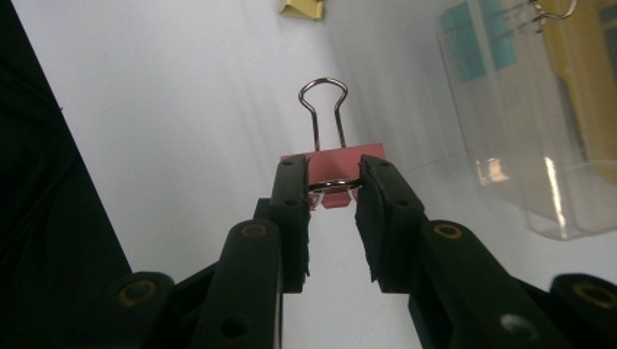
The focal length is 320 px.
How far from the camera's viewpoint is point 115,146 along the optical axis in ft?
0.723

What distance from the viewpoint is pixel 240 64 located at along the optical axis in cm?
21.2

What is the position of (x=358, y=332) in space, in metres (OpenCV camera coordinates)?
(0.038, 0.117, 0.234)

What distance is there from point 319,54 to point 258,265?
17.9 cm

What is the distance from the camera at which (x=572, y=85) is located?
193mm

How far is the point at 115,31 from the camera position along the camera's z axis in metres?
0.211

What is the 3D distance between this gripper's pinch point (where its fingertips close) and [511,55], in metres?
0.086

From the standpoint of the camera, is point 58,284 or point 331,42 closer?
point 331,42

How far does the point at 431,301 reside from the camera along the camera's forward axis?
0.068 meters

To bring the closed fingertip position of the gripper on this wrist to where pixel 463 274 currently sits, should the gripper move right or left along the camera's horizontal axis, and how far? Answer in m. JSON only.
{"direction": "right", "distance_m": 0.020}

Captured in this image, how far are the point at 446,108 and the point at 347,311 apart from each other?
6.33 inches

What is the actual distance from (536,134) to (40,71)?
385mm

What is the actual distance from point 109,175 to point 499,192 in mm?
274

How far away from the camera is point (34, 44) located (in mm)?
212

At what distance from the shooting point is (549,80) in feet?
0.681

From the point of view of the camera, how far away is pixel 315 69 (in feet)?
0.694

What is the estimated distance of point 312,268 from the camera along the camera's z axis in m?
0.229

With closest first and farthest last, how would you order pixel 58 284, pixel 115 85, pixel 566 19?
pixel 566 19 < pixel 115 85 < pixel 58 284

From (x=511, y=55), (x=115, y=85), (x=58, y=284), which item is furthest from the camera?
(x=58, y=284)

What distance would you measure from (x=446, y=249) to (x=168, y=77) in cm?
20.9

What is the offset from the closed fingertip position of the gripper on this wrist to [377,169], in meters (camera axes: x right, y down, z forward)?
(0.013, -0.010, -0.014)

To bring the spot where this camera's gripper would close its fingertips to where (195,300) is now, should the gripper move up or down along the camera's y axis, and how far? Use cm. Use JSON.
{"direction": "down", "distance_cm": 1.9}

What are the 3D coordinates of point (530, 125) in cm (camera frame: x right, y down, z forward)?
(8.3, -1.9, 11.7)

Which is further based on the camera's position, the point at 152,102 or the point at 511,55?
the point at 152,102

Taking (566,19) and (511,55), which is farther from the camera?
(566,19)

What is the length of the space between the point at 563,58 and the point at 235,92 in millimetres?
209

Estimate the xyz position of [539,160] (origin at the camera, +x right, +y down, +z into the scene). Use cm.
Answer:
(8.7, -0.6, 11.7)
